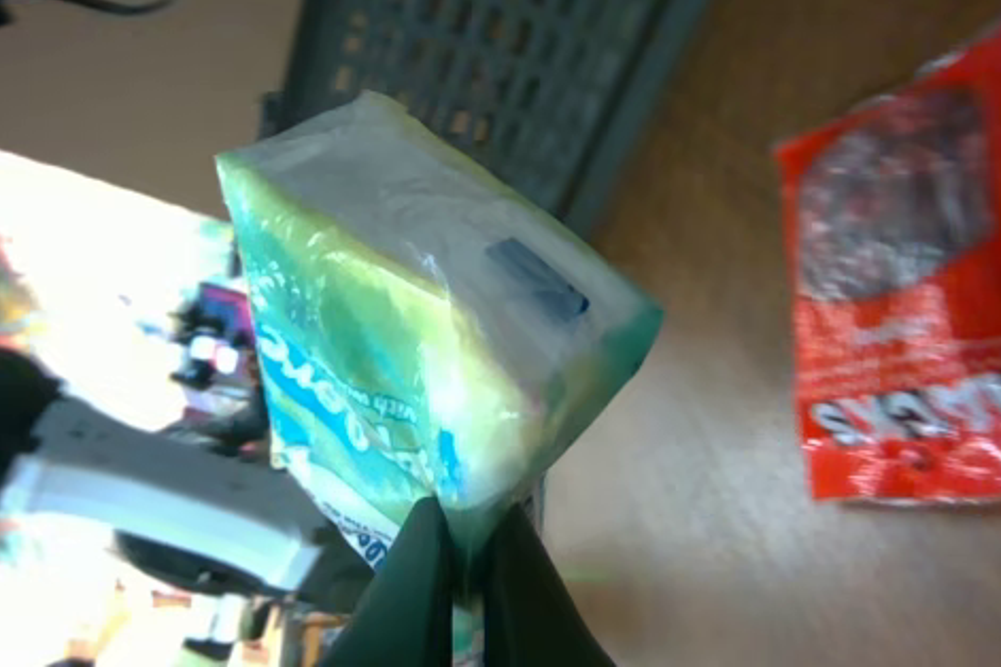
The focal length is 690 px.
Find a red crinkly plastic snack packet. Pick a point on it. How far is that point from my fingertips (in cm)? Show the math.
Where the fingertips would meet: pixel (464, 535), depth ≈ 9.5 cm
Red crinkly plastic snack packet: pixel (951, 402), depth ≈ 22.2 cm
Ahead = object depth - fingertip depth = 22.2 - 9.5 = 12.7 cm
Right of the fingertips ≈ 15.8 cm
Down from the fingertips ≈ 0.4 cm
Total distance = √(ahead² + right² + down²) = √(12.7² + 15.8² + 0.4²) = 20.3 cm
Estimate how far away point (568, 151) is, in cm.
55.6
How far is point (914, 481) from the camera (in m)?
0.234
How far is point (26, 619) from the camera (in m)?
3.246
